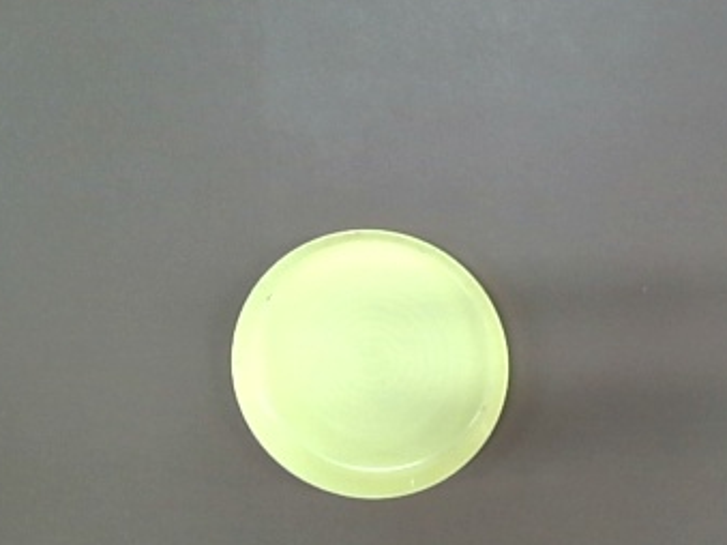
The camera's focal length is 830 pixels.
depth of the point at <704, 119>:
51.8 cm
depth of the point at <80, 327>:
60.8 cm
depth of the point at <404, 355>:
56.9 cm
depth of the point at <129, 273>:
59.7 cm
depth of the point at <389, 140>:
55.5 cm
depth of the point at <483, 172>:
54.8 cm
the point at <234, 290> camera depth:
58.7 cm
